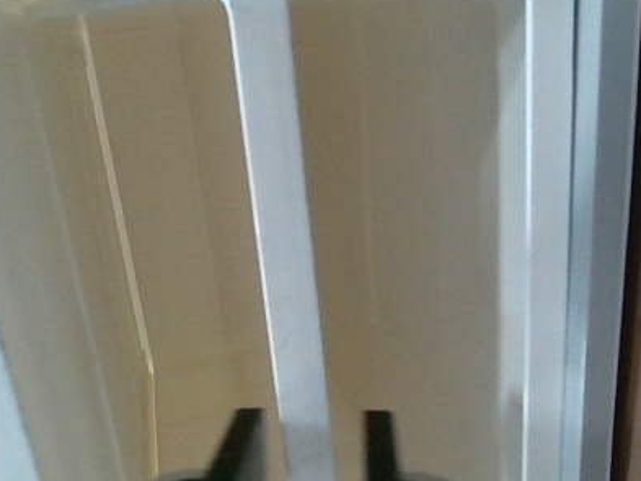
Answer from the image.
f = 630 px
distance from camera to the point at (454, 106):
8 in.
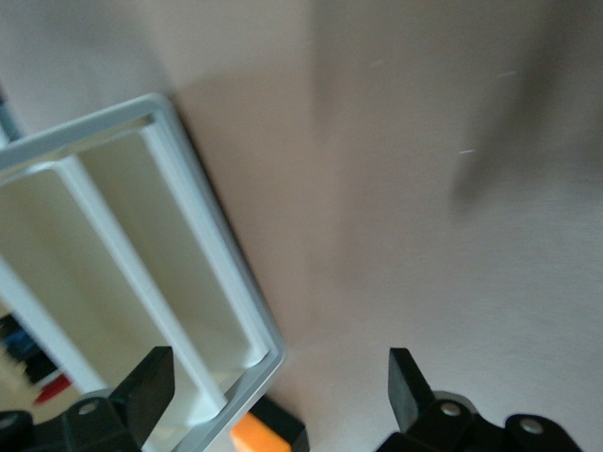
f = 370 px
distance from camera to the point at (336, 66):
7 in.
